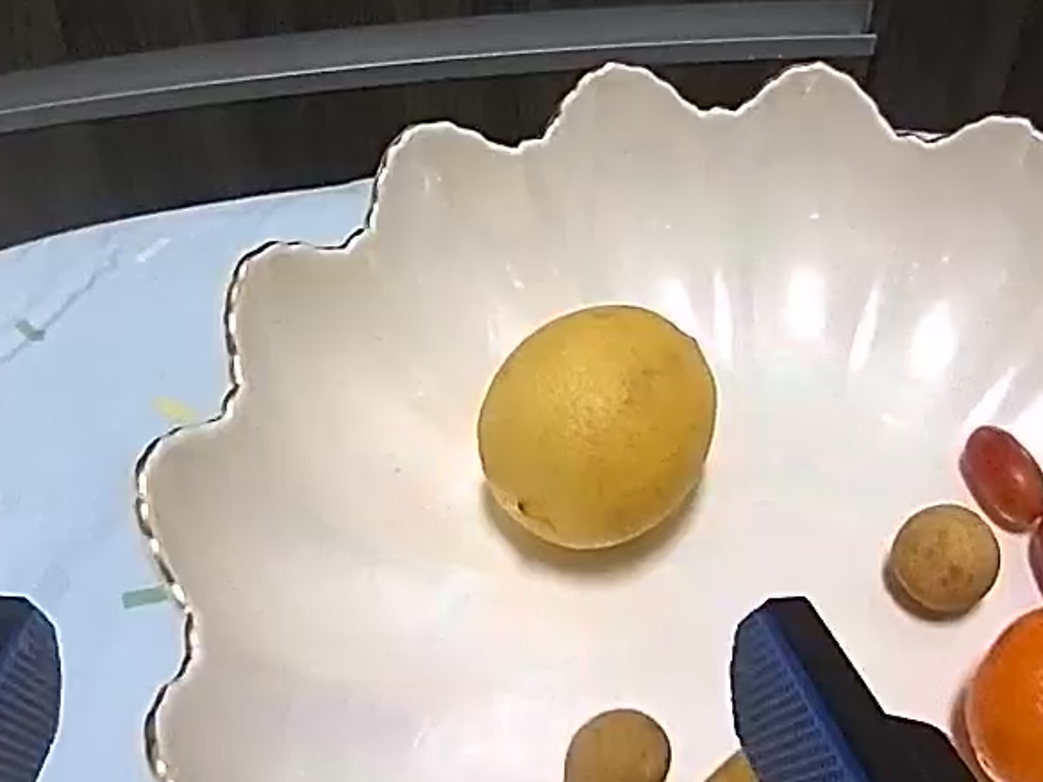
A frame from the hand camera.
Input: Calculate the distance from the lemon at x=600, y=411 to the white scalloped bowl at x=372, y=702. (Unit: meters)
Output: 0.082
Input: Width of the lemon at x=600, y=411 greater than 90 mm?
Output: no
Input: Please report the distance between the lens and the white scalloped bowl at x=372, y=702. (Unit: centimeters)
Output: 23.6
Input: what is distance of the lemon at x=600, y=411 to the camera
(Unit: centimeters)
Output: 23.8
